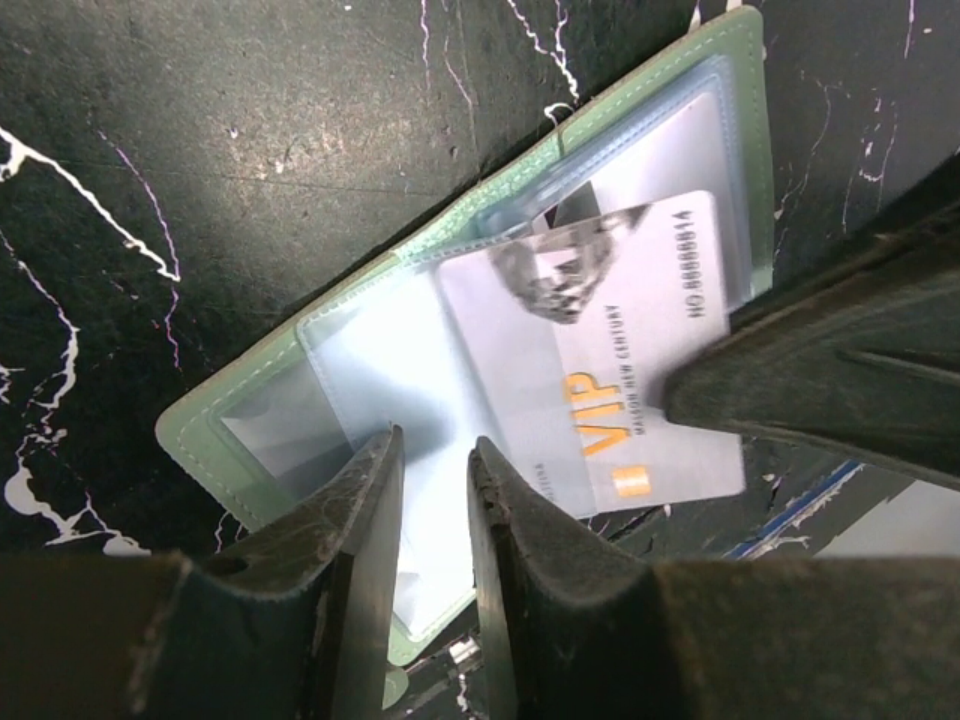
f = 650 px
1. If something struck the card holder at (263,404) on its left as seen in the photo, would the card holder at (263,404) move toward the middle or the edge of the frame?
The middle
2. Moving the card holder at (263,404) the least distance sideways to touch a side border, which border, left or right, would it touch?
Left
